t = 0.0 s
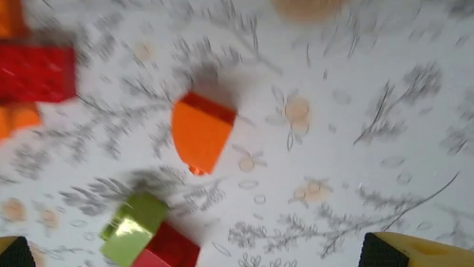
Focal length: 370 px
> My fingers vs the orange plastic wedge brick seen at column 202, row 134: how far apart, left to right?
0.5 centimetres to the right.
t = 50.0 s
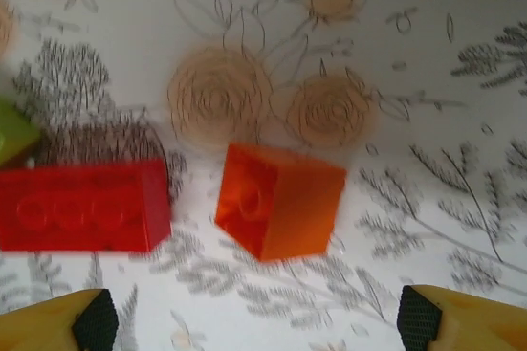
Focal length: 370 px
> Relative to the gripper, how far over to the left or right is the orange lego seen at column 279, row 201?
0.7 centimetres to the right.
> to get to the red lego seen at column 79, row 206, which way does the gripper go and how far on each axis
6.4 centimetres to the left, 0.1 centimetres up, 4.6 centimetres forward.
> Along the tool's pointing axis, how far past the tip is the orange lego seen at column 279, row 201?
2.7 centimetres.
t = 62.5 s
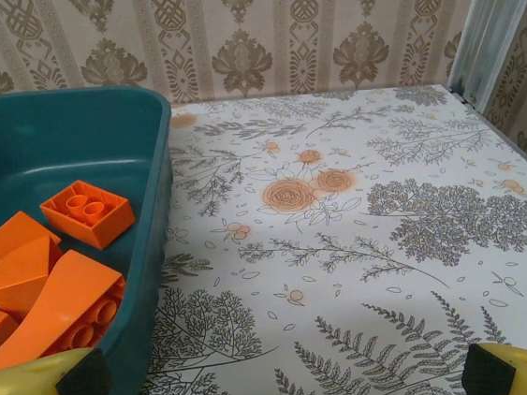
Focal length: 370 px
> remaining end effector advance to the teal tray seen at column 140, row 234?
7.6 centimetres.
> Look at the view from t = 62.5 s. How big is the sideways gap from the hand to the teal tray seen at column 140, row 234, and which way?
6.4 centimetres to the left.
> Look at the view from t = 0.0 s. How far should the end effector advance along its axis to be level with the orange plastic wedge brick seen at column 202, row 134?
9.3 centimetres.
